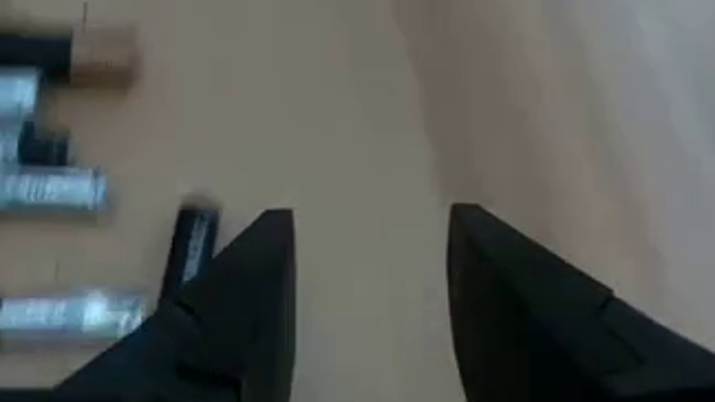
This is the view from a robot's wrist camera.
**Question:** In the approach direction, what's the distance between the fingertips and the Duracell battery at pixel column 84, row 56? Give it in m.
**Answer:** Looks like 0.080 metres.

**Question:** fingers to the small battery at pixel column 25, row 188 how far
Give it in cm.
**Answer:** Looks like 9.1 centimetres.

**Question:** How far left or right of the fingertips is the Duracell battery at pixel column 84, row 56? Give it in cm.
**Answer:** It comes to 6.2 centimetres to the left.

